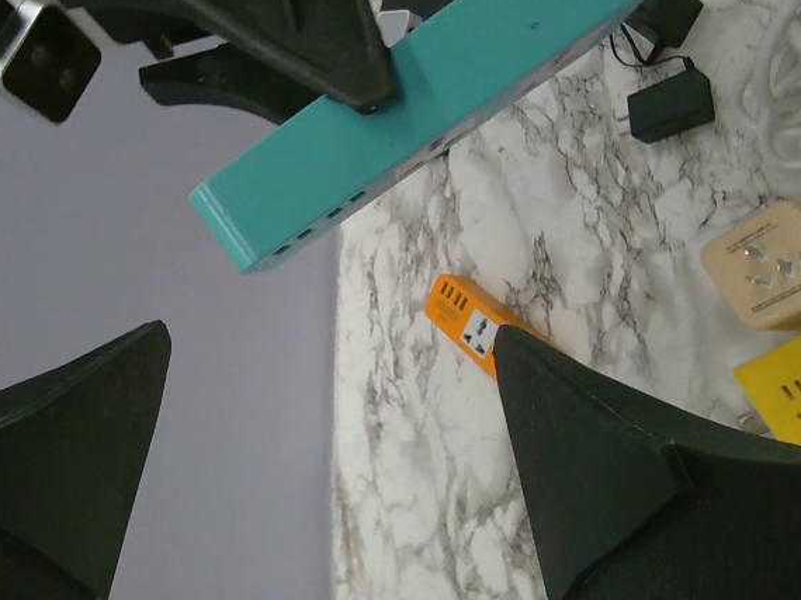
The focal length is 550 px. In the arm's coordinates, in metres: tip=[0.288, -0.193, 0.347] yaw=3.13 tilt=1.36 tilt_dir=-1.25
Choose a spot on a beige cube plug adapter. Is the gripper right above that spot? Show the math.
Beige cube plug adapter: pixel (752, 262)
Spot straight below the gripper: (762, 389)
Gap right in the image ≈ 0.010 m
Gap up in the image ≈ 0.068 m
Image right, in the arm's axes = (cos(yaw), sin(yaw)) = (cos(3.13), sin(3.13)) = (-1.000, 0.012)
Image up, in the arm's axes = (-sin(yaw), cos(yaw)) = (-0.012, -1.000)
Move = gap right × image right + gap up × image up = 0.010 × (-1.000, 0.012) + 0.068 × (-0.012, -1.000) = (-0.011, -0.068) m
Goal = tip + move = (0.288, -0.193) + (-0.011, -0.068) = (0.277, -0.261) m
Length of the move = √((-0.011)² + (-0.068)²) = 0.069 m
Lined up (within 0.02 m)? 0.069 ≥ 0.02, so no
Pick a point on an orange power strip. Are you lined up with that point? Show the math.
Orange power strip: pixel (465, 312)
Spot straight below the gripper: (762, 389)
Gap right in the image ≈ -0.234 m
Gap up in the image ≈ 0.091 m
Image right, in the arm's axes = (cos(yaw), sin(yaw)) = (cos(3.13), sin(3.13)) = (-1.000, 0.012)
Image up, in the arm's axes = (-sin(yaw), cos(yaw)) = (-0.012, -1.000)
Move = gap right × image right + gap up × image up = -0.234 × (-1.000, 0.012) + 0.091 × (-0.012, -1.000) = (0.233, -0.094) m
Goal = tip + move = (0.288, -0.193) + (0.233, -0.094) = (0.521, -0.287) m
Length of the move = √(0.233² + (-0.094)²) = 0.251 m
Lined up (within 0.02 m)? 0.251 ≥ 0.02, so no
